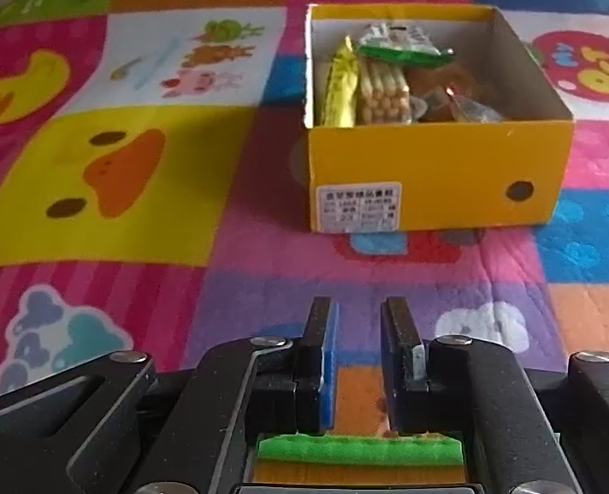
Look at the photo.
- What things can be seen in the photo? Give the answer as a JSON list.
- ["cardboard box", "snack packets", "pack of sticks", "patterned mat", "gripper"]
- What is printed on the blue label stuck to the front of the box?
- The label on the front of the box is mostly white, not blue, and it has small printed text that is hard to read.
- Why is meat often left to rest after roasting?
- Resting lets the juices settle back into the meat, so less runs out when it's cut.
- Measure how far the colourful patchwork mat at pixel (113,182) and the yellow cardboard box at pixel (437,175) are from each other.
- Around 8.9 inches.
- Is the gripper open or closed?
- Partly open
